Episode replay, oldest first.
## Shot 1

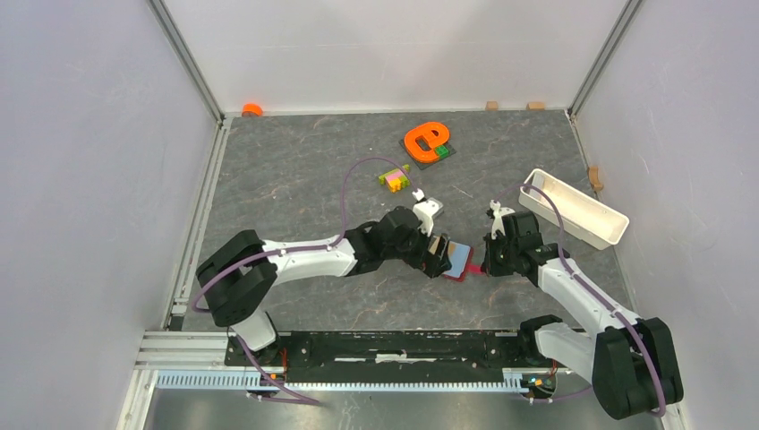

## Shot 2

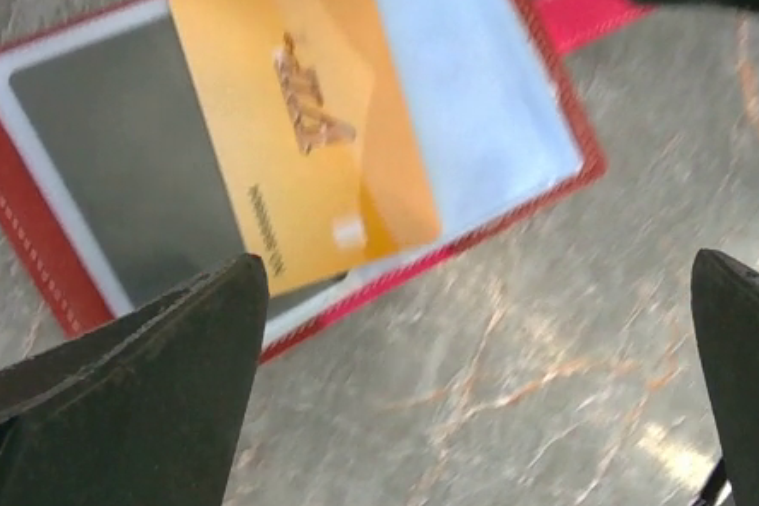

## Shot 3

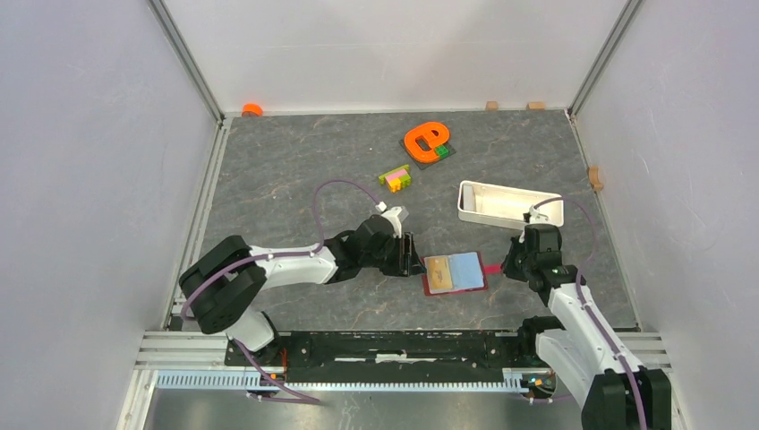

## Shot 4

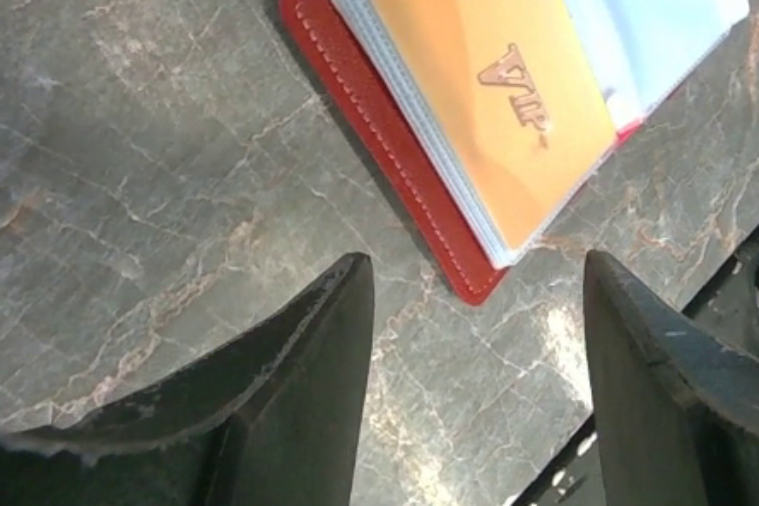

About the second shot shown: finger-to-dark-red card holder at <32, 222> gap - 0.116 m
